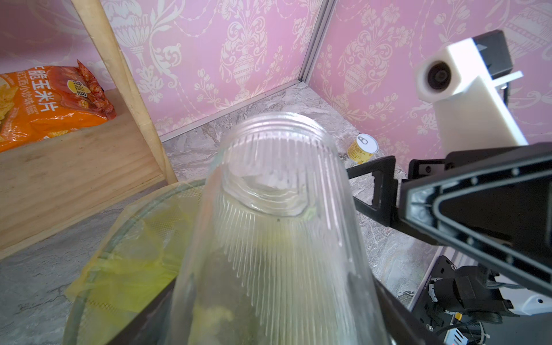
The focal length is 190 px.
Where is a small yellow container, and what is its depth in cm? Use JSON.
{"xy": [365, 146], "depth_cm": 61.5}
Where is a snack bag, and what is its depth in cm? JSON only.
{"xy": [54, 101], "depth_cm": 25.7}
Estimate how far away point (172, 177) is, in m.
0.294
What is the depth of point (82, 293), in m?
0.157
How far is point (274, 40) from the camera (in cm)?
62.5
